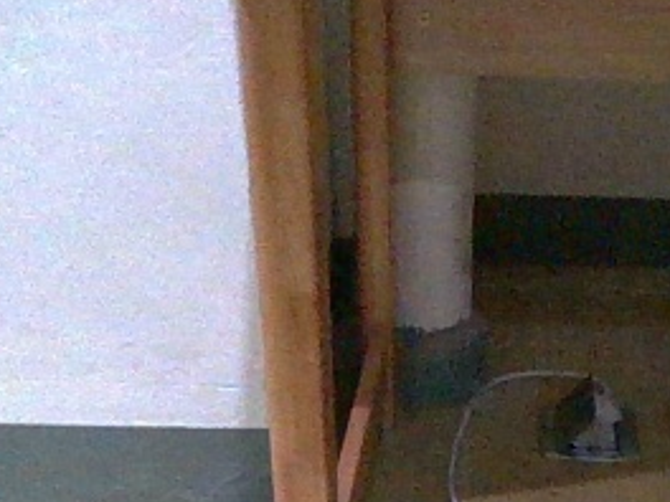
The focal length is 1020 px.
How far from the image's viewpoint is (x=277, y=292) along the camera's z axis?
1.923ft

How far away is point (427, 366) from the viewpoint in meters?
1.080

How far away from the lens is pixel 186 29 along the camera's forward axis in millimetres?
837

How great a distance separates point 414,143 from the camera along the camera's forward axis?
1041 millimetres

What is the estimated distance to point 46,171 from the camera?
0.904 meters

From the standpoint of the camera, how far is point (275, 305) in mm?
590

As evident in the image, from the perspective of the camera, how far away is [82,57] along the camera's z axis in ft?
2.770

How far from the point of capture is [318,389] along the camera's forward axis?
0.613 meters

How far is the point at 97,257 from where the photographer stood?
0.950 meters
